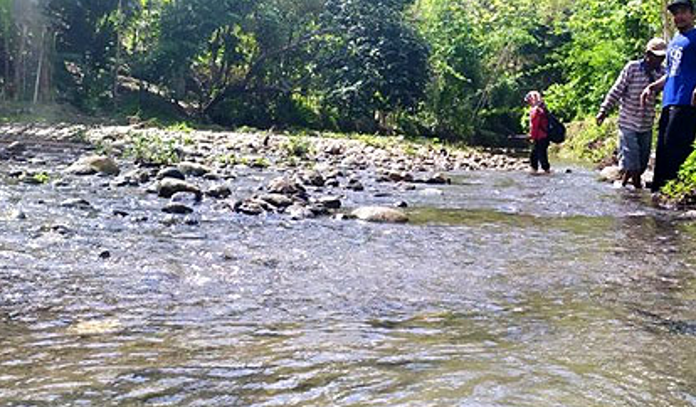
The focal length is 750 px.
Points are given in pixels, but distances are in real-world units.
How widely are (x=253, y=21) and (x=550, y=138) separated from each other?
20.7 metres

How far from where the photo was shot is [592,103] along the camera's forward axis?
25.1 metres

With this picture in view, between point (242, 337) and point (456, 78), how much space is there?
2902 cm

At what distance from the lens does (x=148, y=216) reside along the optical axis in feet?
21.4

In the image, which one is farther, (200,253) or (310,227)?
(310,227)

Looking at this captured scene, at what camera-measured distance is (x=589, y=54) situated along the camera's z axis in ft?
79.2

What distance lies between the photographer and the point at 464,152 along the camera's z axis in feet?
72.4

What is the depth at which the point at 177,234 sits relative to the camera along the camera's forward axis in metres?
5.54

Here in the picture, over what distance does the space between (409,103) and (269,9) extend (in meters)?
6.97

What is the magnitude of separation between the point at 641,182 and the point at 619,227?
476 cm

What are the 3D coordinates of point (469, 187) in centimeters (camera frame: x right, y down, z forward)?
(174, -23, 1053)

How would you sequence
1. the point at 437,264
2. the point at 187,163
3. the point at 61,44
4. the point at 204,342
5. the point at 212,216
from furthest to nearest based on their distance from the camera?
1. the point at 61,44
2. the point at 187,163
3. the point at 212,216
4. the point at 437,264
5. the point at 204,342

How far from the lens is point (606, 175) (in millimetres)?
11908

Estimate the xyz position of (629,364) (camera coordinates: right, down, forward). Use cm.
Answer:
(93, 53, 240)

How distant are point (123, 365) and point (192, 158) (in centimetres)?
1081

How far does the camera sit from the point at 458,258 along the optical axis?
4.65 metres

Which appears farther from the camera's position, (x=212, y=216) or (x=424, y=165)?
(x=424, y=165)

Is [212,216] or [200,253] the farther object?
[212,216]

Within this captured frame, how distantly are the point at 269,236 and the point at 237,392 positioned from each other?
10.9ft

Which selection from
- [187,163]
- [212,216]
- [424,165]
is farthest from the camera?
[424,165]

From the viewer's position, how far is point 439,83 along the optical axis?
102 feet

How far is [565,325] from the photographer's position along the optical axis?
9.65 feet

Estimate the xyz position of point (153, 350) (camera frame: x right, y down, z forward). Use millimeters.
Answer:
(-684, 521, 2686)
